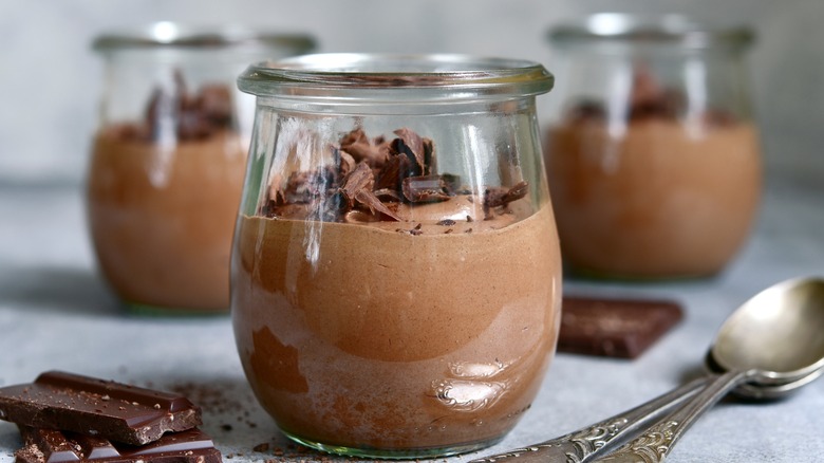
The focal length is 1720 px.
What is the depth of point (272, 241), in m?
0.357
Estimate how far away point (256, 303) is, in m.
0.361
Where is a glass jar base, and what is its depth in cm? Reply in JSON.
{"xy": [393, 451], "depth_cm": 36.0}
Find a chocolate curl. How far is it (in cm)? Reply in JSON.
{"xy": [363, 190], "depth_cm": 34.7}
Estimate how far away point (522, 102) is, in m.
0.366
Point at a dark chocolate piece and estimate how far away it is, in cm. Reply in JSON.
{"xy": [614, 325], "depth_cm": 47.2}
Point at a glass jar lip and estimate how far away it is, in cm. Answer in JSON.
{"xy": [393, 75], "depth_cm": 34.6}
